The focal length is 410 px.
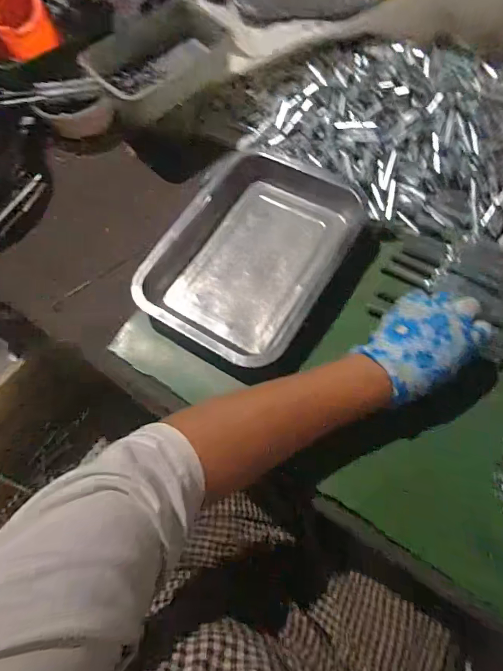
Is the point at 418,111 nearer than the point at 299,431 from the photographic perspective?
No

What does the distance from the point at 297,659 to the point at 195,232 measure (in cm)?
45.8

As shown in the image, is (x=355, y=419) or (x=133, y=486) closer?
(x=133, y=486)

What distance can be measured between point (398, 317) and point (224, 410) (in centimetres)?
18.2

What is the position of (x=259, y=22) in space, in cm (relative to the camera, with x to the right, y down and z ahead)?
(1.2, -50.8, 66.3)

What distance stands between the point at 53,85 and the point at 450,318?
585mm

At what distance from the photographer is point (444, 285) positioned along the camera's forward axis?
0.458 m

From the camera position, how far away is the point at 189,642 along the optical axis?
10.07 inches

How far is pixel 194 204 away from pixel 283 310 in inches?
6.54

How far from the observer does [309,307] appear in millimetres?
425

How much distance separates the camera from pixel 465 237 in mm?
479

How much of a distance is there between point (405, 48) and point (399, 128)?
112 mm

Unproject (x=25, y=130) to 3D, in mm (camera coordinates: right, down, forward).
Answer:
(-316, -286, 569)

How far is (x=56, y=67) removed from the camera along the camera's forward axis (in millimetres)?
655

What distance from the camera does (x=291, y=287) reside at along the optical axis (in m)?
0.473

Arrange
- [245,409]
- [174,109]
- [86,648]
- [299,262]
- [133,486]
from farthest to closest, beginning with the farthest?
[174,109]
[299,262]
[245,409]
[133,486]
[86,648]

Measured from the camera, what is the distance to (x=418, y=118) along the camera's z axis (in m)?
0.505

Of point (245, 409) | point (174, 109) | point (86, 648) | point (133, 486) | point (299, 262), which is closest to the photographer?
point (86, 648)

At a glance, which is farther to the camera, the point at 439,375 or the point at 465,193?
the point at 465,193

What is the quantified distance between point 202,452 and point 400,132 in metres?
0.447

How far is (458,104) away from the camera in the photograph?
500 millimetres

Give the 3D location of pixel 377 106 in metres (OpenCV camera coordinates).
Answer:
(0.157, -0.286, 0.509)

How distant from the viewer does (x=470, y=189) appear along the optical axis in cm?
49.5
